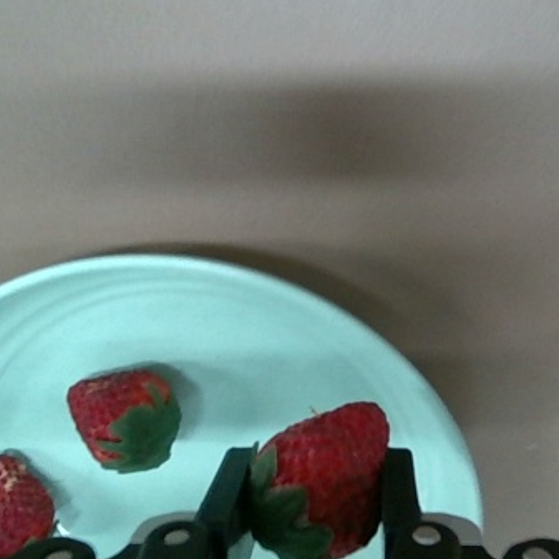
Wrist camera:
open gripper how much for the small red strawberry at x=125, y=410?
3.0 centimetres, roughly.

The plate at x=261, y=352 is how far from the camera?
Around 21.3 centimetres.

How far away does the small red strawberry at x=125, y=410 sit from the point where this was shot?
That's 19.6 centimetres.

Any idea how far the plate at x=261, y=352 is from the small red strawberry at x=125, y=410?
4.5 centimetres

